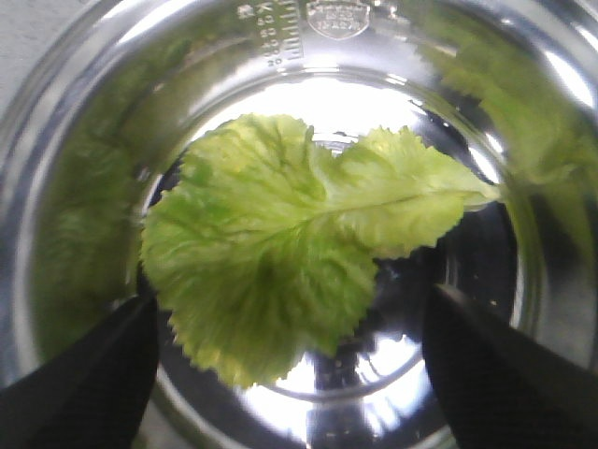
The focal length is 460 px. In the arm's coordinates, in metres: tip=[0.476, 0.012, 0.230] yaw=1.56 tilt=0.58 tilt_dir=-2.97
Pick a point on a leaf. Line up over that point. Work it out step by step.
Leaf: at (260, 247)
Going straight down, the gripper lands at: (305, 309)
Gap right in the image ≈ -0.023 m
Gap up in the image ≈ 0.029 m
Image right, in the arm's axes = (cos(yaw), sin(yaw)) = (cos(1.56), sin(1.56)) = (0.011, 1.000)
Image up, in the arm's axes = (-sin(yaw), cos(yaw)) = (-1.000, 0.011)
Move = gap right · image right + gap up · image up = -0.023 · (0.011, 1.000) + 0.029 · (-1.000, 0.011) = (-0.029, -0.023) m
Goal = tip + move = (0.476, 0.012) + (-0.029, -0.023) = (0.447, -0.011) m
Length of the move = √((-0.029)² + (-0.023)²) = 0.037 m
Lined up already (within 0.02 m)? 0.037 ≥ 0.02, so no
